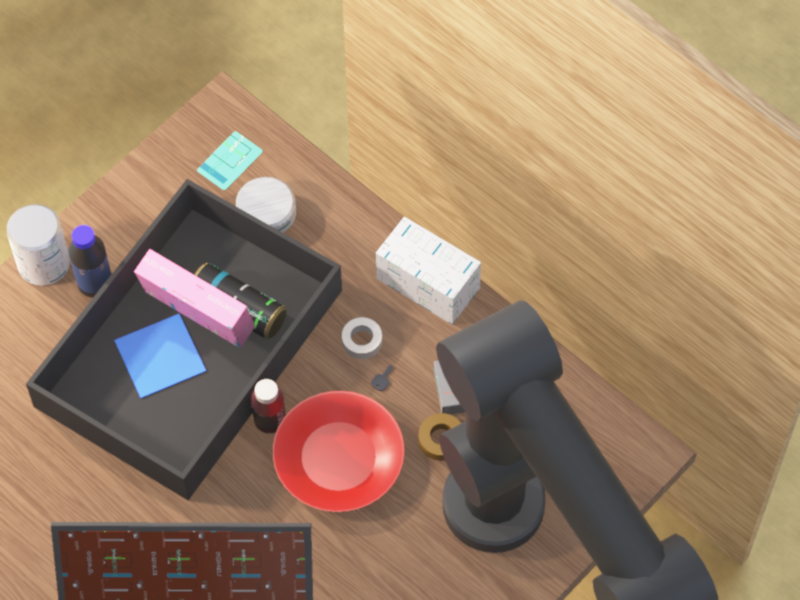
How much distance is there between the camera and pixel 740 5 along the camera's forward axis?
4.63 meters

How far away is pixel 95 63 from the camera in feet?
15.02

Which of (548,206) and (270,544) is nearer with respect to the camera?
(270,544)

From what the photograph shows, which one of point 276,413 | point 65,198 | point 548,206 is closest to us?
point 276,413

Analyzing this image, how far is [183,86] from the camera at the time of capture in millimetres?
4553

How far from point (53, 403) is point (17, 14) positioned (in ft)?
5.44

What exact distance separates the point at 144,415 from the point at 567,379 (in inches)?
23.06

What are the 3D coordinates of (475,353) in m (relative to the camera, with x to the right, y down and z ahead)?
(0.088, 0.062, 2.729)

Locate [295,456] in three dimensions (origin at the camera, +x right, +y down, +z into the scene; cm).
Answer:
(-14.2, 21.3, 318.2)

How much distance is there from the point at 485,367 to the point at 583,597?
4.684 ft

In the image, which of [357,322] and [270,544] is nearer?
[270,544]

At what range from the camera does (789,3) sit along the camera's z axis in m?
4.64

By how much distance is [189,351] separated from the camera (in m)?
3.26

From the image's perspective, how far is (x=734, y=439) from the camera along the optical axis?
3.75 m

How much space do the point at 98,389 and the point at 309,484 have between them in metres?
0.33

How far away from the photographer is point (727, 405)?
3.68 meters

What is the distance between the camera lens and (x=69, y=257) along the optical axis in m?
3.33
